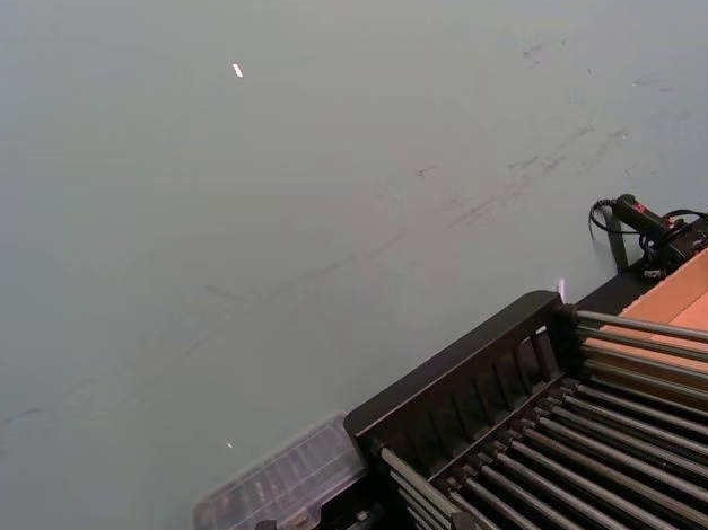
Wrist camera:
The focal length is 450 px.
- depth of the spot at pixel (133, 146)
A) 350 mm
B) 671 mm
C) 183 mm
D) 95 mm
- A)
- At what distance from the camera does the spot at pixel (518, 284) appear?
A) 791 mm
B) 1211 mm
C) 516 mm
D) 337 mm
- C)
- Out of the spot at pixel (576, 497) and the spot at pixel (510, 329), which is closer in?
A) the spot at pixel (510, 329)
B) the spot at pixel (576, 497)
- B)
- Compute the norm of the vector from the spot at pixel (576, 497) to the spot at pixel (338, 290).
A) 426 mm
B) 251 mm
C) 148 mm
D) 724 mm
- B)
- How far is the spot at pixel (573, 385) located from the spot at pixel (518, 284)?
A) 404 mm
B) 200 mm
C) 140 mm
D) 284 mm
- C)
